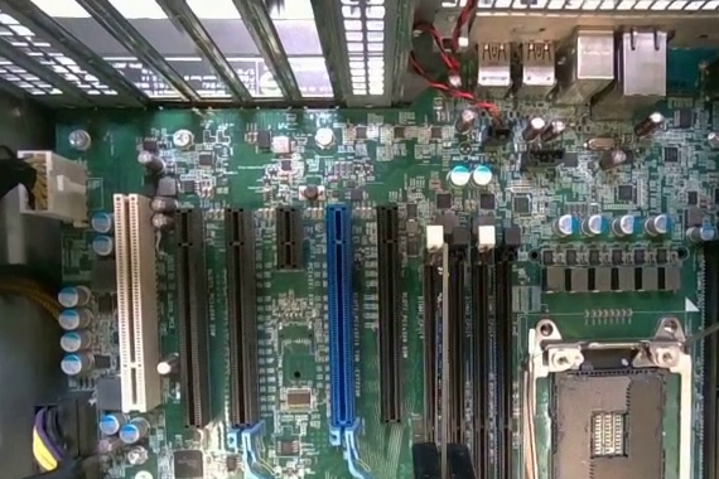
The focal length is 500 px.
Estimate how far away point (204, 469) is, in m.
0.21
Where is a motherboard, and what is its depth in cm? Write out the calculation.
Position in the image: (332, 289)
Edge pixels: (64, 338), (704, 292)
Apparent span = sqrt((704 - 64)^2 + (338 - 292)^2) = 642 px
Actual span ≈ 27.2 cm
Depth = focal length * actual span / apparent span = 500 * 27.2 / 642 = 21.2 cm
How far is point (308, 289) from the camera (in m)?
0.21
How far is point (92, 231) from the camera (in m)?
0.20
